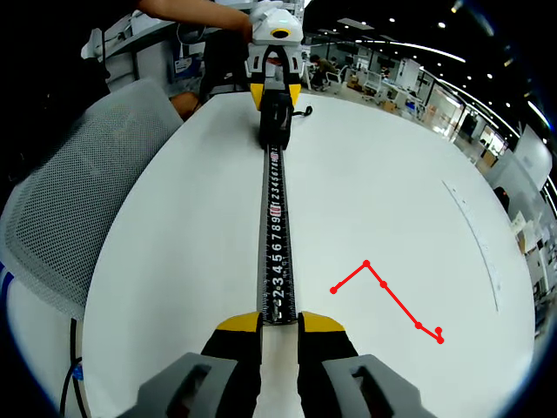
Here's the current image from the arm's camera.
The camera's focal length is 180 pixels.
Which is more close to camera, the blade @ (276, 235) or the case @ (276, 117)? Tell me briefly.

It's the blade.

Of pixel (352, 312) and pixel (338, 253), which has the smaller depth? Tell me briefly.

Pixel (352, 312) is closer to the camera.

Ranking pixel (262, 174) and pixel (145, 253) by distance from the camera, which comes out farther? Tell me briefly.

Pixel (262, 174) lies farther out.

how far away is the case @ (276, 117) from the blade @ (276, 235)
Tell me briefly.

It's about 17.1 cm.

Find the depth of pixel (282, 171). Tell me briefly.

It's about 22.4 cm away.

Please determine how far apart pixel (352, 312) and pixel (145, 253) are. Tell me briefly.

My estimate is 20.3 cm.

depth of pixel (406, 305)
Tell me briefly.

Close to 13.7 cm.

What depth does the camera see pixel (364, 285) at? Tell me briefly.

15.0 cm, roughly.

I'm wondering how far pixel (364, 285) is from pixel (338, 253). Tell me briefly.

It's about 4.0 cm.

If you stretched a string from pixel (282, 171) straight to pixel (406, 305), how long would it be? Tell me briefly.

About 20.9 cm apart.

